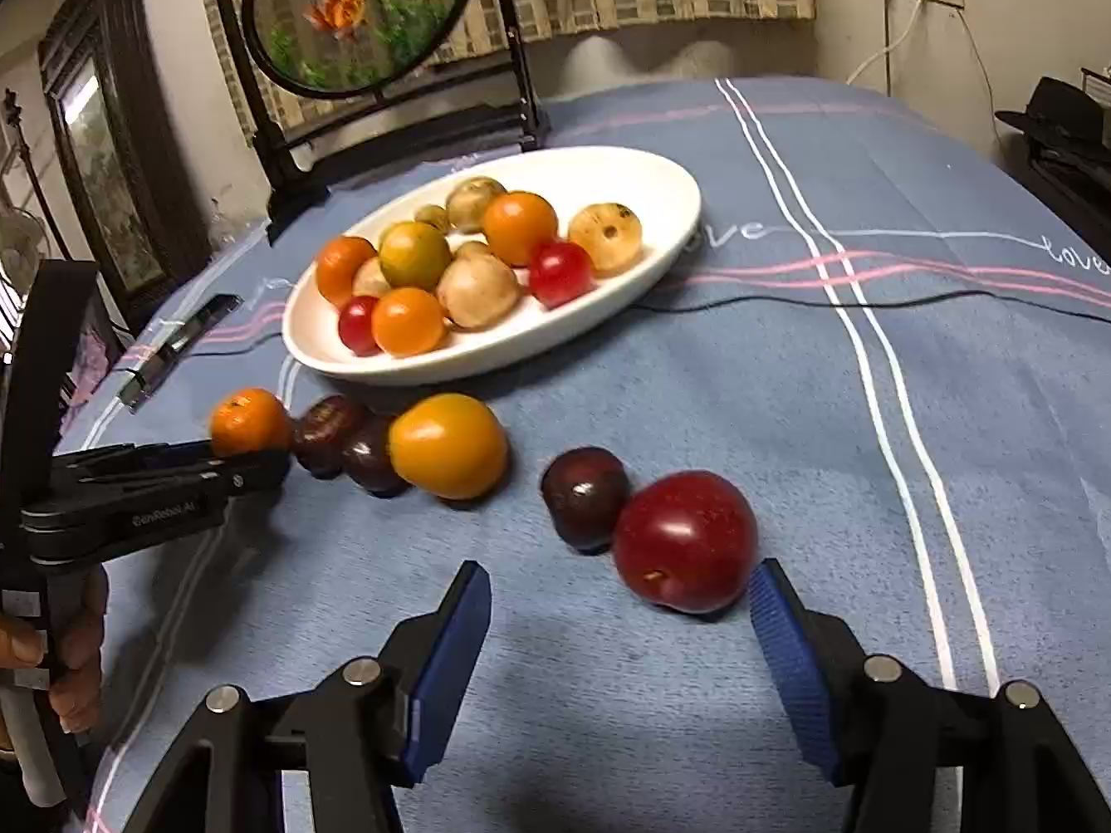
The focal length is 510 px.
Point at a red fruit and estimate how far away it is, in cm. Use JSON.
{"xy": [687, 536], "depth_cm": 12.2}
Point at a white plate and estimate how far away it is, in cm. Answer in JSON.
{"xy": [577, 177], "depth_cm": 33.4}
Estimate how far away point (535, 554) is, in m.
0.162
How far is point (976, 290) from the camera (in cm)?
19.6
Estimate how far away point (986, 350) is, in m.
0.179
